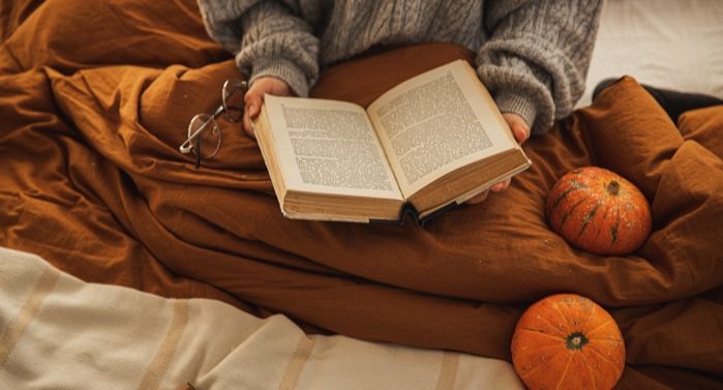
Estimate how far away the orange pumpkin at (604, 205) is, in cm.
89.2
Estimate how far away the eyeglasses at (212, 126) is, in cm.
99.4
